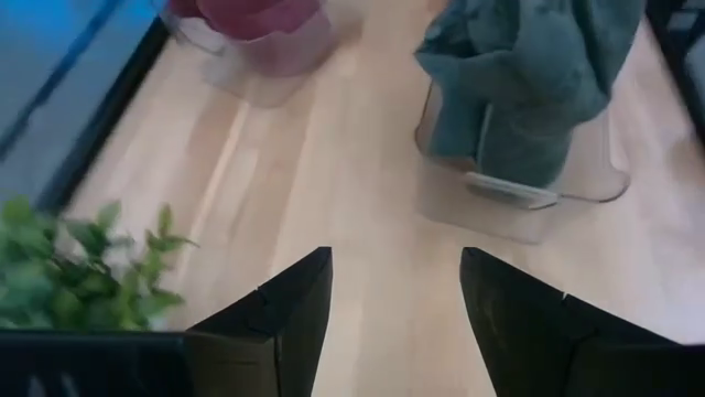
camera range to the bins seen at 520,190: 0.357 m
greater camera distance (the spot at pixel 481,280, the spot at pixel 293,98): The spot at pixel 293,98
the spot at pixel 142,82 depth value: 0.465 m
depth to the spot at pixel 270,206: 0.376 m
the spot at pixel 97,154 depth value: 0.408 m
